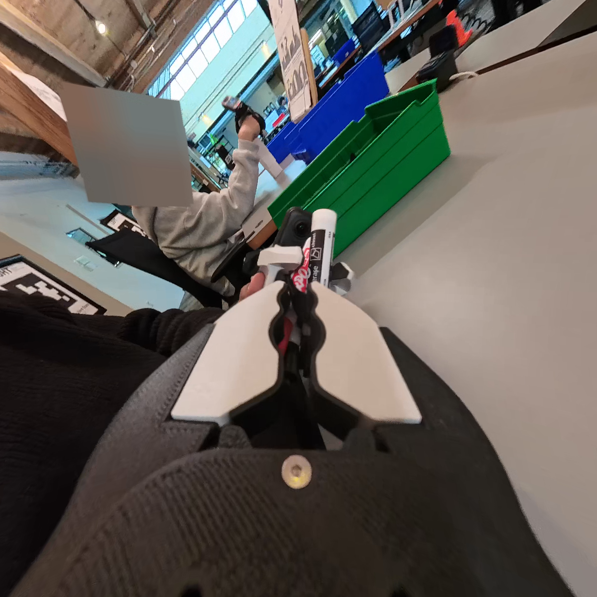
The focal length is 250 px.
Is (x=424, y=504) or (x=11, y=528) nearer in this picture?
(x=424, y=504)

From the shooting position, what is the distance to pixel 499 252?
0.760ft

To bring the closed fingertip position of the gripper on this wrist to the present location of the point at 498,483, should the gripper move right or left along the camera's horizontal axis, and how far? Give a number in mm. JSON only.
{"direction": "right", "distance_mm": 42}

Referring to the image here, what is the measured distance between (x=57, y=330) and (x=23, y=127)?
5.647 meters

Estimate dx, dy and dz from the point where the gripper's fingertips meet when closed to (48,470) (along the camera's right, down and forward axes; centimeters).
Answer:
(-19.6, 14.2, 5.1)

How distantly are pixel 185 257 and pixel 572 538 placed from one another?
46.77 inches

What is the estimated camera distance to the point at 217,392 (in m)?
0.070

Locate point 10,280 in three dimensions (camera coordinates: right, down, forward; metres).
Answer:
(-0.875, -0.055, 0.760)

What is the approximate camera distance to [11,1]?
108.72 inches

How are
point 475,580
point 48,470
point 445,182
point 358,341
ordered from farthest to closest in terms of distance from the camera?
point 445,182 > point 48,470 > point 358,341 > point 475,580

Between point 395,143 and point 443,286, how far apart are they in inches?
8.88

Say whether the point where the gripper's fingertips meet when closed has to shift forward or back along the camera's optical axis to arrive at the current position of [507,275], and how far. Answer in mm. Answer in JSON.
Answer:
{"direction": "forward", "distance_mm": 68}

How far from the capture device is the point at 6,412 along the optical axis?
212 mm

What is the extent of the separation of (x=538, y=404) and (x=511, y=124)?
1.211 feet

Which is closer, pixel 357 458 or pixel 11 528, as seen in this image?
pixel 357 458

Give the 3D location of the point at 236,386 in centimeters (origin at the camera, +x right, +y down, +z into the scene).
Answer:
(-1.8, 2.5, 7.2)

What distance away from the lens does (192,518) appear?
0.044 m

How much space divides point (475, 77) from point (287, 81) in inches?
36.70

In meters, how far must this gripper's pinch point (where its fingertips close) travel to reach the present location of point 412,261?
0.208

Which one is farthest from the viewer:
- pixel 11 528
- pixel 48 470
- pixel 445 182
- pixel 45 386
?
pixel 445 182

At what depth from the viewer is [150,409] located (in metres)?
0.065

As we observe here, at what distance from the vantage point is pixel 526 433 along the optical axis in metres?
0.149

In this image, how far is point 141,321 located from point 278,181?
0.846 meters

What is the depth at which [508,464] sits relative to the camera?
5.76 inches

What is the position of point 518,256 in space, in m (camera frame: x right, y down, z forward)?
(0.190, -0.036, 0.217)

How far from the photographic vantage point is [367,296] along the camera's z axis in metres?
0.315

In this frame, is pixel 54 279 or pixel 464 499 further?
pixel 54 279
